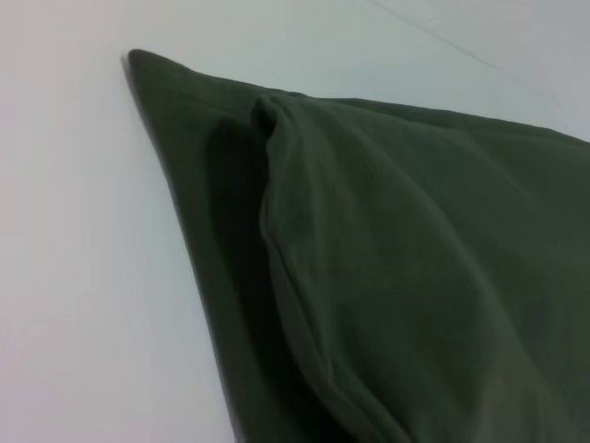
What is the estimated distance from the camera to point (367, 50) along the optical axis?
0.370 m

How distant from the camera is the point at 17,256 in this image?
182 mm

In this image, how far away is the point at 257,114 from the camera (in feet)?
0.872

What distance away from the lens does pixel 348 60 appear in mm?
351

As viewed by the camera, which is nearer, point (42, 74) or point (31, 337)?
point (31, 337)

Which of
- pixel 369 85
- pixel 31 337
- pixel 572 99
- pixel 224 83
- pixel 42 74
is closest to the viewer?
pixel 31 337

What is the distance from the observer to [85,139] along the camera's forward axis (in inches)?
8.54

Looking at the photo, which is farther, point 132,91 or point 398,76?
point 398,76

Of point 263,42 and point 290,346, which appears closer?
point 290,346

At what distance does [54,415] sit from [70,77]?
0.129 metres

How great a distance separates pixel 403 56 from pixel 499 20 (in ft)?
0.678

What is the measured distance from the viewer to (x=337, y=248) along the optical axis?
0.234 metres

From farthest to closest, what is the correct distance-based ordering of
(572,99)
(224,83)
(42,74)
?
(572,99) > (224,83) > (42,74)

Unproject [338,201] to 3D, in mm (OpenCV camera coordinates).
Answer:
(22, -10, 248)

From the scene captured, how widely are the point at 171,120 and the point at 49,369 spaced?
0.388ft

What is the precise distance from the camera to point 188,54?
27.3cm

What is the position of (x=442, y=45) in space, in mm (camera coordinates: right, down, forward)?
(119, -140, 440)

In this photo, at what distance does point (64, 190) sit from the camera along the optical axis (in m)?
0.202

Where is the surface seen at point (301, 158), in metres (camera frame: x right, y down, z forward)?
(0.006, -0.030, 0.248)

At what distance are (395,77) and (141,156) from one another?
208 millimetres

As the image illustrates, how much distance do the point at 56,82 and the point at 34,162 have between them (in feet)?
0.126

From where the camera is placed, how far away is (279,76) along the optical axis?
0.999 ft

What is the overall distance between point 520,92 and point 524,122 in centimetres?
3.8
